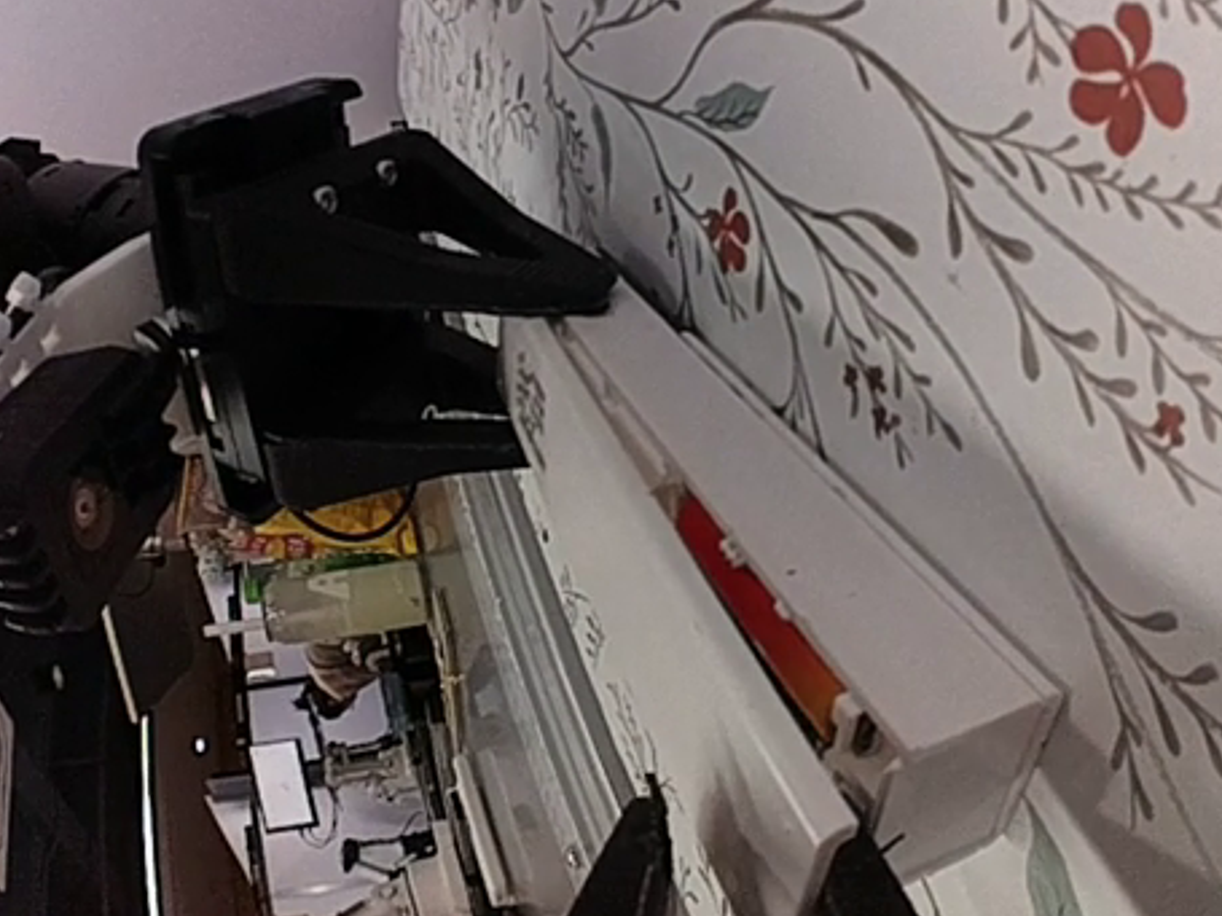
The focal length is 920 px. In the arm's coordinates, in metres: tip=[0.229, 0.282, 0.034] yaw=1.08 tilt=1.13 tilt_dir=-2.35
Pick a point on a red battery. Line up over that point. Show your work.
Red battery: at (758, 603)
Spot straight below the gripper: (968, 743)
Error right in the picture: about -0.012 m
Error up in the picture: about 0.022 m
Picture right, in the arm's axes = (cos(yaw), sin(yaw)) = (cos(1.08), sin(1.08)) = (0.471, 0.882)
Picture up, in the arm's axes = (-sin(yaw), cos(yaw)) = (-0.882, 0.471)
Move = error right * picture right + error up * picture up = -0.012 * (0.471, 0.882) + 0.022 * (-0.882, 0.471) = (-0.025, 0.000) m
Target = tip + move = (0.229, 0.282) + (-0.025, 0.000) = (0.204, 0.282) m
Distance to move = sqrt((-0.025)^2 + 0.000^2) = 0.025 m
Lined up before the move (within 0.02 m)? 0.025 >= 0.02, so no
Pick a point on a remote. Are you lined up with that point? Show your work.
Remote: at (804, 527)
Spot straight below the gripper: (968, 743)
Error right in the picture: about -0.019 m
Error up in the picture: about 0.027 m
Picture right, in the arm's axes = (cos(yaw), sin(yaw)) = (cos(1.08), sin(1.08)) = (0.471, 0.882)
Picture up, in the arm's axes = (-sin(yaw), cos(yaw)) = (-0.882, 0.471)
Move = error right * picture right + error up * picture up = -0.019 * (0.471, 0.882) + 0.027 * (-0.882, 0.471) = (-0.033, -0.004) m
Target = tip + move = (0.229, 0.282) + (-0.033, -0.004) = (0.196, 0.278) m
Distance to move = sqrt((-0.033)^2 + (-0.004)^2) = 0.033 m
Lined up (within 0.02 m)? 0.033 >= 0.02, so no
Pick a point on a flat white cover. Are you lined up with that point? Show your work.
Flat white cover: at (670, 662)
Spot straight below the gripper: (968, 743)
Error right in the picture: about -0.018 m
Error up in the picture: about 0.013 m
Picture right, in the arm's axes = (cos(yaw), sin(yaw)) = (cos(1.08), sin(1.08)) = (0.471, 0.882)
Picture up, in the arm's axes = (-sin(yaw), cos(yaw)) = (-0.882, 0.471)
Move = error right * picture right + error up * picture up = -0.018 * (0.471, 0.882) + 0.013 * (-0.882, 0.471) = (-0.020, -0.010) m
Target = tip + move = (0.229, 0.282) + (-0.020, -0.010) = (0.209, 0.272) m
Distance to move = sqrt((-0.020)^2 + (-0.010)^2) = 0.022 m
Lined up (within 0.02 m)? 0.022 >= 0.02, so no
